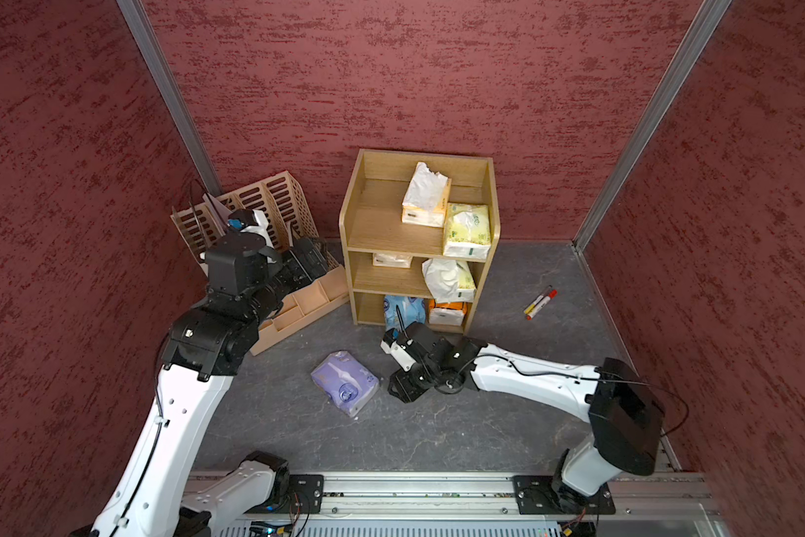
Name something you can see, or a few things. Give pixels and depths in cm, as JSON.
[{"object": "small beige tissue box", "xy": [394, 260], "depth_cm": 90.7}]
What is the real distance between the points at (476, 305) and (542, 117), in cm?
51.9
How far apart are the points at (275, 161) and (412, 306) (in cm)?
57.3
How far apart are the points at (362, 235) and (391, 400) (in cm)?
41.5
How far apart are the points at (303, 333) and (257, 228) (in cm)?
51.6
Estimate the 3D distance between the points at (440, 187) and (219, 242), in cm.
52.5
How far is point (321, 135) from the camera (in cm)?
96.6
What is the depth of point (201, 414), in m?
0.399
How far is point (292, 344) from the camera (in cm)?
98.4
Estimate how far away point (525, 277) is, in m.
1.147
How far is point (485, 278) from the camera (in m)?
0.803
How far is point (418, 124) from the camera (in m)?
0.941
